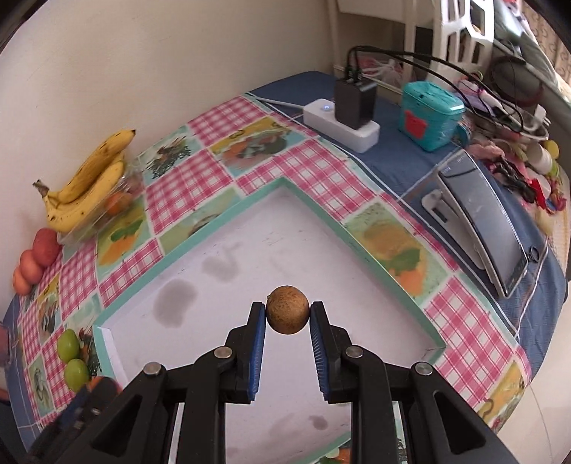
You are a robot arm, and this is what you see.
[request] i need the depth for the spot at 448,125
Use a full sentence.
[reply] From the lens, the spot at 448,125 is about 9.3 inches away.
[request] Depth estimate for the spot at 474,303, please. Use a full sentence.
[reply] Looking through the camera, the spot at 474,303 is about 6.6 inches away.
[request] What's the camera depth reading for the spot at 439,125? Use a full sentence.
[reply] From where the picture was taken, the spot at 439,125 is about 9.3 inches away.
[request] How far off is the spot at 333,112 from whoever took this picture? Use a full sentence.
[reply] Relative to the camera, the spot at 333,112 sits at a depth of 12.0 inches.
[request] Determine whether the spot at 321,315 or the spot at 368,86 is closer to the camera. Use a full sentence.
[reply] Checking the spot at 321,315 against the spot at 368,86, the one with less depth is the spot at 321,315.
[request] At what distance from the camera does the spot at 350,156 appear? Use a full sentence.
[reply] The estimated depth of the spot at 350,156 from the camera is 10.9 inches.
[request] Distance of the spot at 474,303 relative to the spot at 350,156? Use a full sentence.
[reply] The vector from the spot at 350,156 to the spot at 474,303 has a length of 8.9 inches.
